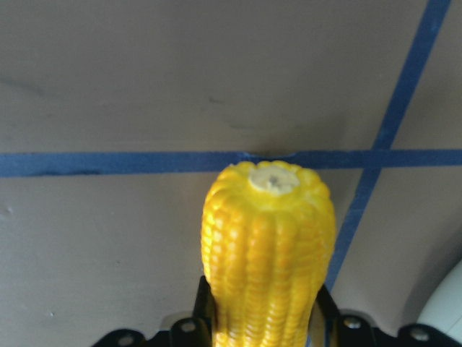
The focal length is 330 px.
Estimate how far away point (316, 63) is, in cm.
12.3
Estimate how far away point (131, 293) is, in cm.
16.9
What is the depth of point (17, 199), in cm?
12.7
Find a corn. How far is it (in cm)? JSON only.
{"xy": [268, 231], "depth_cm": 10.9}
